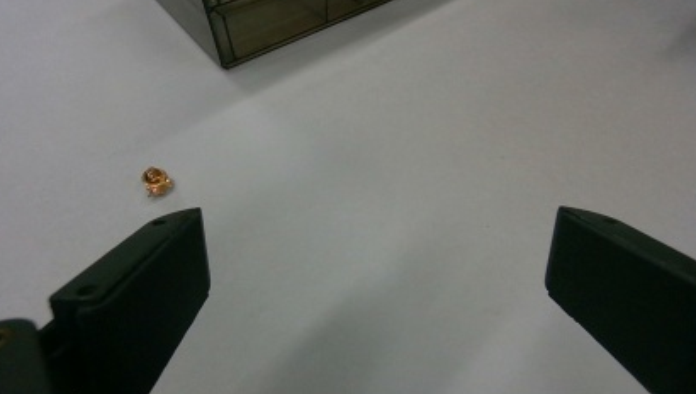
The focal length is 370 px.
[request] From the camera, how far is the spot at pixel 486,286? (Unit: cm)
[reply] 16.6 cm
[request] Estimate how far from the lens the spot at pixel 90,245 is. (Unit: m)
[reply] 0.173 m
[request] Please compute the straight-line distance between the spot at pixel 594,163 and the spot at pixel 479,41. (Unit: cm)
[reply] 12.4 cm
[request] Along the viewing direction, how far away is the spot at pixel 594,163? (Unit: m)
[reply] 0.206 m
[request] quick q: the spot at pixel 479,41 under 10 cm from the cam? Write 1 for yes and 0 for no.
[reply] 0
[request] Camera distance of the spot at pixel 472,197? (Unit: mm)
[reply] 194 mm
